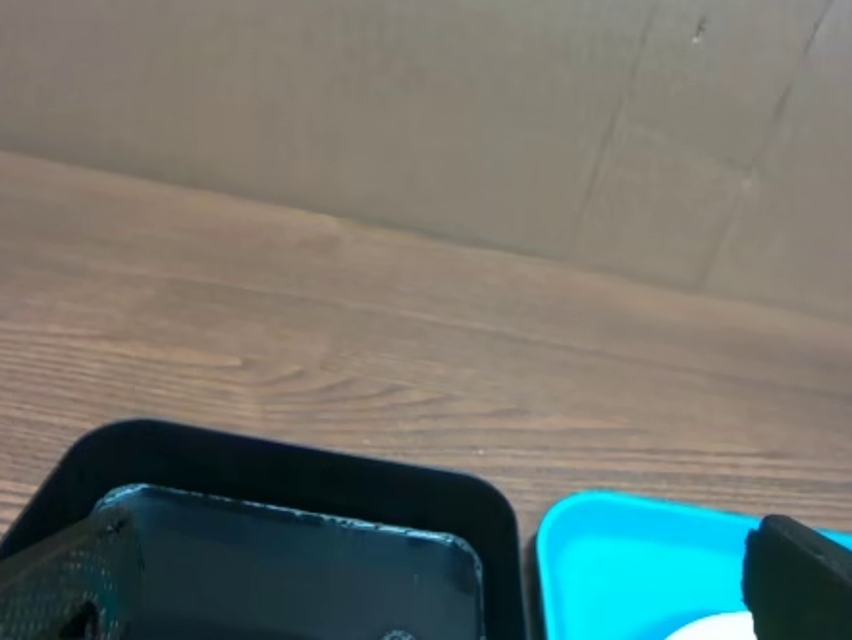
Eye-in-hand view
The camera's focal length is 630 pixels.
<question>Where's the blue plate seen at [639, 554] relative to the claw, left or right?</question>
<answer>Right.</answer>
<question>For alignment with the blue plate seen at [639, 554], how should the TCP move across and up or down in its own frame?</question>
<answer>10.0 centimeters to the right and 17.6 centimeters down.</answer>
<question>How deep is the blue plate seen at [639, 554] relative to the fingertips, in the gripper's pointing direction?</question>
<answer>About 16.5 centimeters.</answer>
